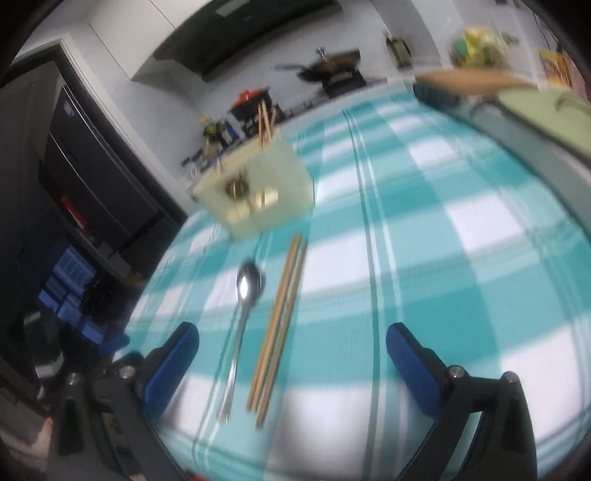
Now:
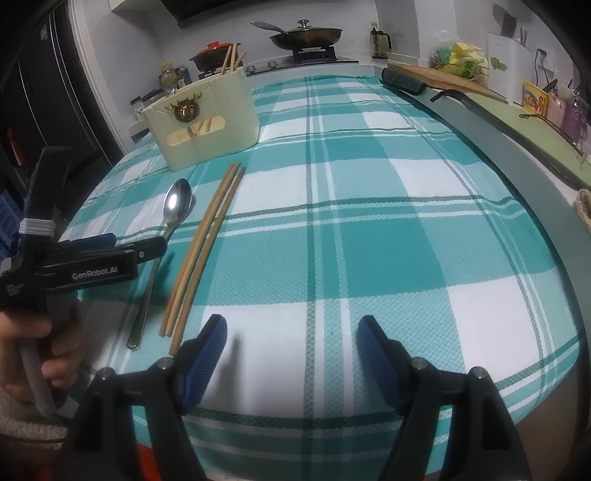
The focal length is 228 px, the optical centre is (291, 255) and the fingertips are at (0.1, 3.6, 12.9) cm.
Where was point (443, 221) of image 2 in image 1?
[501, 279]
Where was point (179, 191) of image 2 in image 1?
[248, 275]
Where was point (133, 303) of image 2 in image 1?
[219, 380]
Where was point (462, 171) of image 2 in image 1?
[517, 201]
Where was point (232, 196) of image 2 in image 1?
[299, 276]
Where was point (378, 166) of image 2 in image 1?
[434, 221]
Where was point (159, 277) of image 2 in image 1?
[241, 356]
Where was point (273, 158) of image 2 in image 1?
[332, 227]
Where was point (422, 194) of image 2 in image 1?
[478, 244]
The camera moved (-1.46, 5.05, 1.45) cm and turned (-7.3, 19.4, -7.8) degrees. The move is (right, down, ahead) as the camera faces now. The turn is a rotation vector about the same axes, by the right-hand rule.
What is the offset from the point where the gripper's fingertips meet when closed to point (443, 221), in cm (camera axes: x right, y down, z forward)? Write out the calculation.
Match in image 1: (501, 279)
Lens distortion: too large to triangulate
Depth ≈ 16.8 cm
Right of the camera ≈ 13.6 cm
Down from the camera ≈ -3.1 cm
Offset = (right, down, depth) - fingertips = (13.6, -3.1, 16.8) - (0.1, 3.6, 12.9) = (13.5, -6.7, 3.9) cm
Between the fingers? no
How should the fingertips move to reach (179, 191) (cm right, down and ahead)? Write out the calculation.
Match in image 1: (248, 275)
Lens distortion: too large to triangulate
Depth ≈ 23.7 cm
Right of the camera ≈ -13.2 cm
Down from the camera ≈ -7.6 cm
Offset = (right, down, depth) - fingertips = (-13.2, -7.6, 23.7) - (0.1, 3.6, 12.9) = (-13.3, -11.2, 10.8) cm
Between the fingers? no
